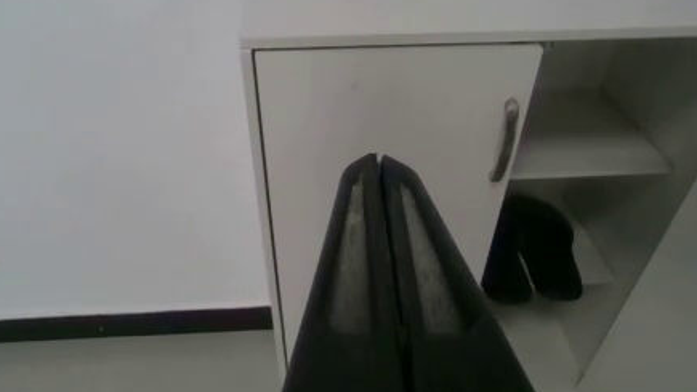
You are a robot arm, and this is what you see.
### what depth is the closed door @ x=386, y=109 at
Approximately 17.9 in.

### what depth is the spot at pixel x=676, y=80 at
Approximately 24.4 in.

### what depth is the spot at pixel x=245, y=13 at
Approximately 16.8 in.

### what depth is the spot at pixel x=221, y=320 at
Approximately 40.6 in.

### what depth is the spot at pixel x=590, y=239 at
Approximately 32.6 in.

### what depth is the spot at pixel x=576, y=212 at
Approximately 34.1 in.

